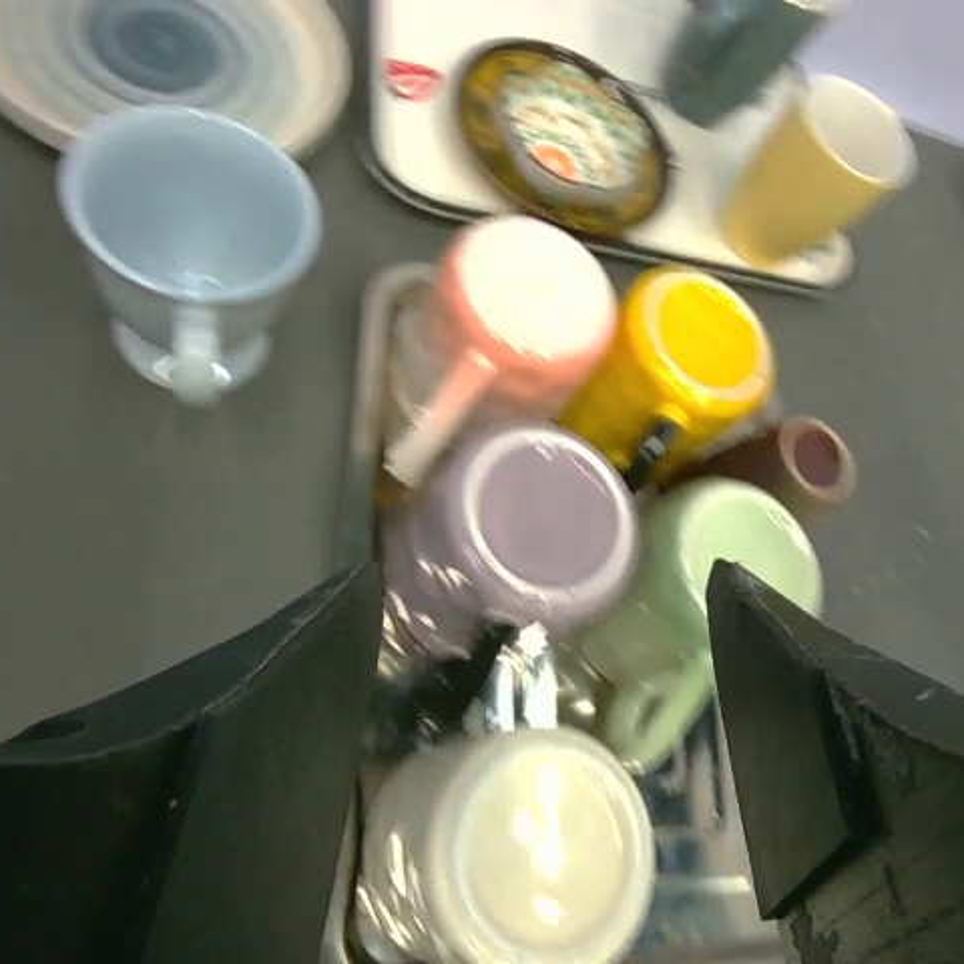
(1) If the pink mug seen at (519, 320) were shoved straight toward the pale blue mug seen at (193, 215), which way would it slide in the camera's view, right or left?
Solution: left
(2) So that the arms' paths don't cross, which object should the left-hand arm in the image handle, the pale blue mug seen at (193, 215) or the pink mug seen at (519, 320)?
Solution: the pale blue mug
